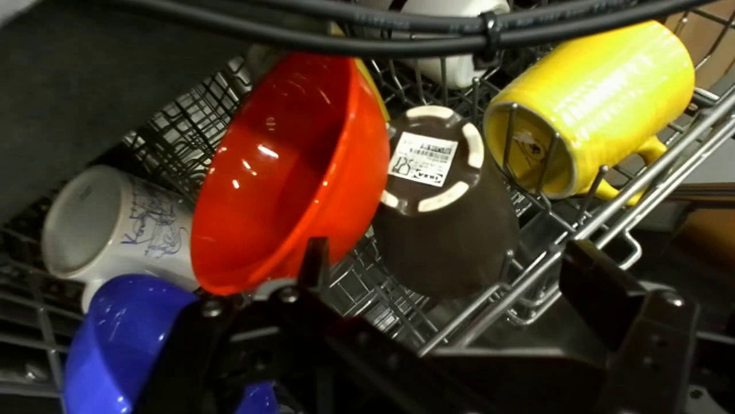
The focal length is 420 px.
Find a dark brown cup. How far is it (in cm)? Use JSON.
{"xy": [453, 248], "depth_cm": 22.3}
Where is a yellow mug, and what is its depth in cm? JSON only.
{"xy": [608, 98], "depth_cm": 25.0}
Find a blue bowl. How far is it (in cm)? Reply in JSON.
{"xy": [129, 339], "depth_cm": 20.8}
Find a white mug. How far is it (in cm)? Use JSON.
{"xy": [146, 226], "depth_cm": 27.6}
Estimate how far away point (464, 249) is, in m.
0.23
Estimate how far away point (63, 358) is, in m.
0.23
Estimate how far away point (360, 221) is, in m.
0.19
